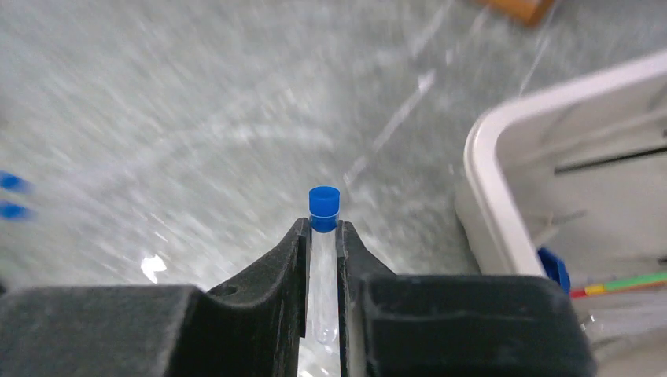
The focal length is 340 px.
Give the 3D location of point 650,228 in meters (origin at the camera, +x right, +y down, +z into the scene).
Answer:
(0.270, 0.036, 0.293)

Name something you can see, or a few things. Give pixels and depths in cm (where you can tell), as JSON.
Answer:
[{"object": "beige bin", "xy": [495, 196], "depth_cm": 17.2}, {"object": "clear blue-capped vial", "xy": [324, 203]}]

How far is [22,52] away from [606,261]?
2.081ft

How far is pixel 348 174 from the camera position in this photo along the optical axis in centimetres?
32.8

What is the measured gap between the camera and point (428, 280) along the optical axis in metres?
0.035

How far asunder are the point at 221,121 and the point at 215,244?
0.409 feet

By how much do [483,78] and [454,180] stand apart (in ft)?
0.358

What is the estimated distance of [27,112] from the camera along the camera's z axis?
367mm

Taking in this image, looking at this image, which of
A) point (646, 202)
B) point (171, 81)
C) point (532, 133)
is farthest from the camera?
point (171, 81)

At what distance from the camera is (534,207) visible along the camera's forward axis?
1.000ft

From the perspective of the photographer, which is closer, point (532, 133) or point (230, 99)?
point (532, 133)

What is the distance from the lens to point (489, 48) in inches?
13.55

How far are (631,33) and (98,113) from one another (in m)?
0.554

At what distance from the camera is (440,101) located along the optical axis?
336 millimetres

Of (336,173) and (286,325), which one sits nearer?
(286,325)

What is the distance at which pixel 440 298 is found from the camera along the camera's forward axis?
3.4 centimetres

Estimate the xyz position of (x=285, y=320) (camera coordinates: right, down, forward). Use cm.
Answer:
(-1.2, 3.0, 7.6)

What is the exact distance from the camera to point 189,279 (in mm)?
319
